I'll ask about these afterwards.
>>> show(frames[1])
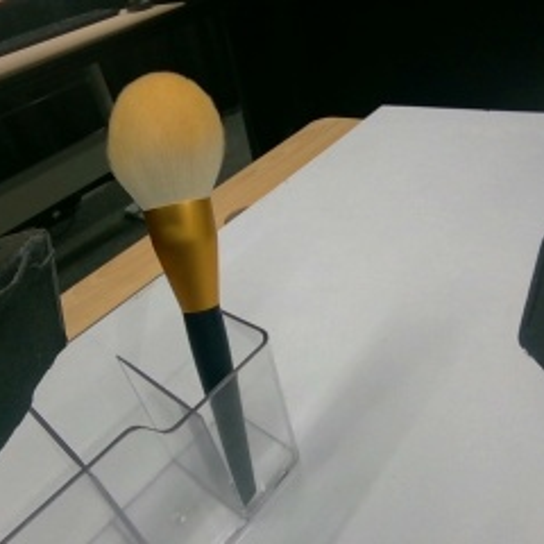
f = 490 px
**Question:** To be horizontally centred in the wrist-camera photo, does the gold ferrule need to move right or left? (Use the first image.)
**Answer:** Right.

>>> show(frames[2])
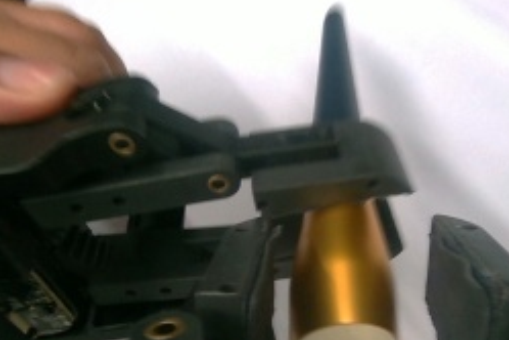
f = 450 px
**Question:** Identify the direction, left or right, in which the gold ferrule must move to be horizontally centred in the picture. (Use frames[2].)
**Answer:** Left.

